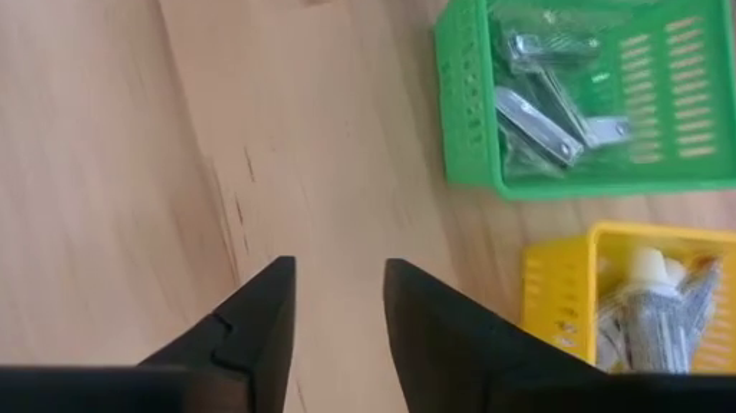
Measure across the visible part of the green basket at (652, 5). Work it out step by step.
Actual size ≈ 15.0 cm
Edge pixels: (439, 74), (732, 58)
Apparent size = √((732 - 439)² + (74 - 58)²) = 293 px
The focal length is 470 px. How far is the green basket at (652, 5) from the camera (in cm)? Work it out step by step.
Distance from the camera = focal length × actual size / apparent size = 470 × 15.0 / 293 = 24.1 cm
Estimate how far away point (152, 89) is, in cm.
21.1
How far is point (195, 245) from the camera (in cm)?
21.1
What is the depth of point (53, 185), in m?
0.197
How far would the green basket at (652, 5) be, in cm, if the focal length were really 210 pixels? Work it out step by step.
Distance from the camera = focal length × actual size / apparent size = 210 × 15.0 / 293 = 10.8 cm
